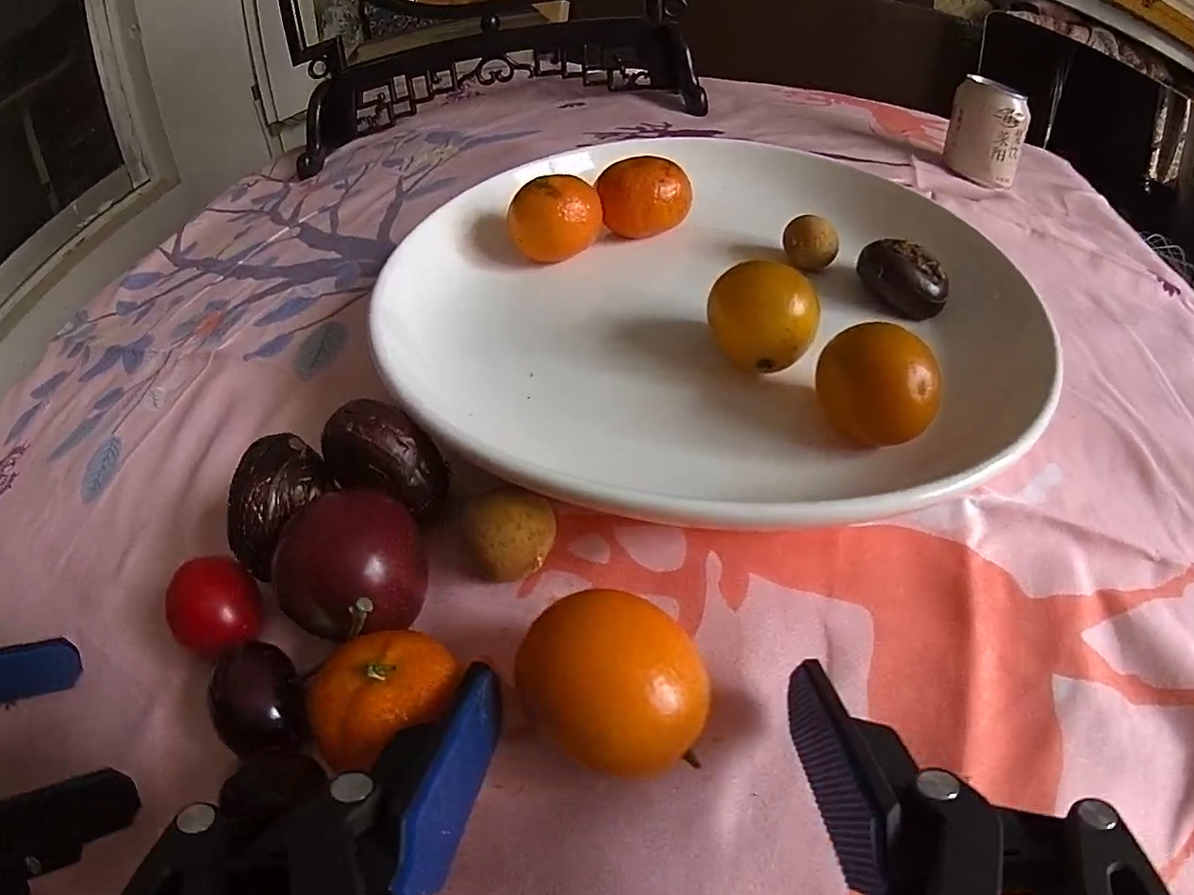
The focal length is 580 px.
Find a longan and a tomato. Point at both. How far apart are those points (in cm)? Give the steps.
Longan: pixel (507, 533), depth ≈ 13.3 cm
Tomato: pixel (213, 605), depth ≈ 11.9 cm
Difference in the image plane ≈ 8.2 cm
Depth difference = 13.3 - 11.9 = 1.4 cm
Straight-line distance = √(difference in the image plane² + depth difference²) = √(8.2² + 1.4²) = 8.3 cm
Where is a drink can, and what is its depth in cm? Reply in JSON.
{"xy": [986, 132], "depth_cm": 31.2}
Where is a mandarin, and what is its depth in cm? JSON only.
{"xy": [378, 698], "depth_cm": 10.1}
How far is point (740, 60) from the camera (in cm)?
86.0
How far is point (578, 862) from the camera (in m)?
0.107
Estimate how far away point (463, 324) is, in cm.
20.0
